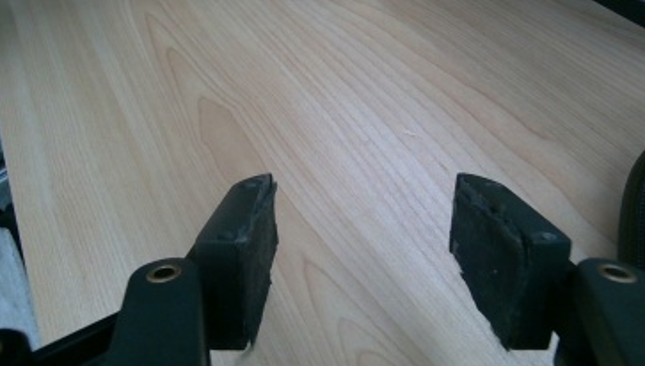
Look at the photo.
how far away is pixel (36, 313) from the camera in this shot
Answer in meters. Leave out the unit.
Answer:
0.197
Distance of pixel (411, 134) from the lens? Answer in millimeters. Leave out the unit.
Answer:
200
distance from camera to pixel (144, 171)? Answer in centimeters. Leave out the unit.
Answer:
22.5
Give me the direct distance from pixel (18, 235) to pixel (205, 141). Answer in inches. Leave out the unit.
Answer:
4.9
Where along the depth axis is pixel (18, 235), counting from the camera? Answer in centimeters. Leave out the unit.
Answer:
23.1
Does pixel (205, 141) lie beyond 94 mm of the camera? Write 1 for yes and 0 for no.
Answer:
1
